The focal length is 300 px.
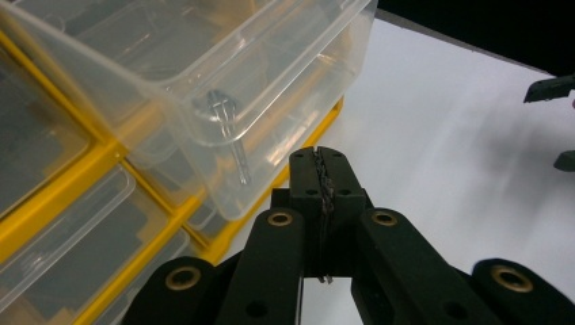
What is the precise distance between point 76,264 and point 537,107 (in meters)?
0.56

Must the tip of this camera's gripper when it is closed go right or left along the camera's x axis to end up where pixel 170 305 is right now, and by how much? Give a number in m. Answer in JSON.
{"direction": "left", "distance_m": 0.030}

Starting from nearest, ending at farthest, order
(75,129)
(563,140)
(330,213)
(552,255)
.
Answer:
(330,213)
(75,129)
(552,255)
(563,140)

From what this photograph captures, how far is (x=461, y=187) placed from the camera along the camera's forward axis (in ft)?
1.19

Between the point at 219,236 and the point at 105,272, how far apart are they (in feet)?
0.42

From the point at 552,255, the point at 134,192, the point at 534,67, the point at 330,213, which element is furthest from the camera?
the point at 534,67

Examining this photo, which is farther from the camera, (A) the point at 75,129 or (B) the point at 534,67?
(B) the point at 534,67

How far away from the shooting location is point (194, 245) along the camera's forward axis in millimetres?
278

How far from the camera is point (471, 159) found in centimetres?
38.2

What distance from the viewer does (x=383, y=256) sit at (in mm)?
63

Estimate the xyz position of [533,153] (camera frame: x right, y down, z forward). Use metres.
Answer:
(0.322, -0.012, 0.382)

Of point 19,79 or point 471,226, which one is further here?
point 471,226

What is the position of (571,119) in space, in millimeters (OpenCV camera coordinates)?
(394, -60, 406)

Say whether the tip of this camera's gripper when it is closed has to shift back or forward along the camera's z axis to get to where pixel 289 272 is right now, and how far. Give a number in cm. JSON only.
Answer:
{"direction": "back", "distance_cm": 5.6}

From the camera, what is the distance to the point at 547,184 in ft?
1.18

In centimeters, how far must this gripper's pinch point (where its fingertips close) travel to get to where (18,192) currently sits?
13.2

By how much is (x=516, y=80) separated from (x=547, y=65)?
3.818 feet

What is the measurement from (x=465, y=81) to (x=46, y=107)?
51.3cm

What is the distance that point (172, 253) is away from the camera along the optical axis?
0.782ft

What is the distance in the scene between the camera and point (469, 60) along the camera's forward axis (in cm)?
47.9

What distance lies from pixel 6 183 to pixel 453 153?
430 millimetres

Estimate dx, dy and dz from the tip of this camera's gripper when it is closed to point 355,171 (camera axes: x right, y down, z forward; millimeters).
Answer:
(79, 4, 267)

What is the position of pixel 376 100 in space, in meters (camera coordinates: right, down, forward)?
(0.133, -0.093, 0.442)

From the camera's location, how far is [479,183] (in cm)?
36.4

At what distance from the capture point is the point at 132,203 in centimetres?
18.6

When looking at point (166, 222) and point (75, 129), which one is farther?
point (166, 222)

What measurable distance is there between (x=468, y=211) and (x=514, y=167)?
97mm
